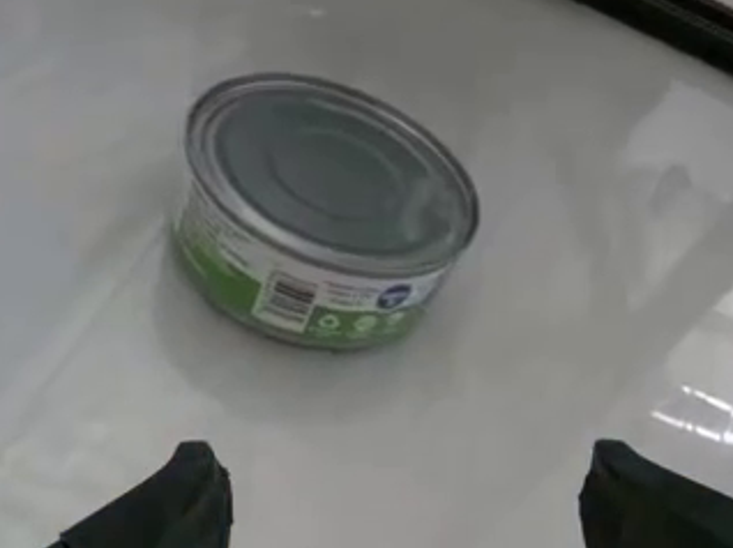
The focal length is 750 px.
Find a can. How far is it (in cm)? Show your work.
Pixel: (328, 208)
Edge pixels: (187, 171), (454, 260)
Span in pixels = sqrt((454 - 187)**2 + (260 - 171)**2) = 281 px
Real span ~ 7.3 cm
Distance from the camera = focal length * real span / span in pixels = 750 * 7.3 / 281 = 19.5 cm
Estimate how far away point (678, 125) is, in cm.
39.5
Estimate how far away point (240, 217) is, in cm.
18.5
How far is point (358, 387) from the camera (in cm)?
20.6
